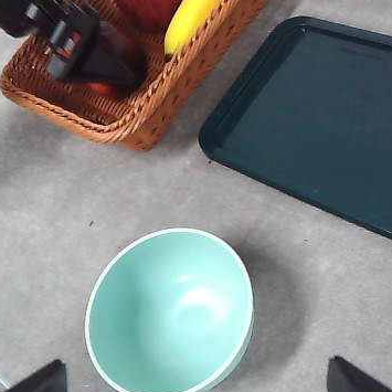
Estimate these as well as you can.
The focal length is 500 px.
Question: hmm, the dark teal flat tray at pixel 386,136... left of my hand or right?
Answer: Right.

Question: Along the gripper's pointing direction, would the dark teal flat tray at pixel 386,136 lie beyond a 61 centimetres advance?
Answer: No.

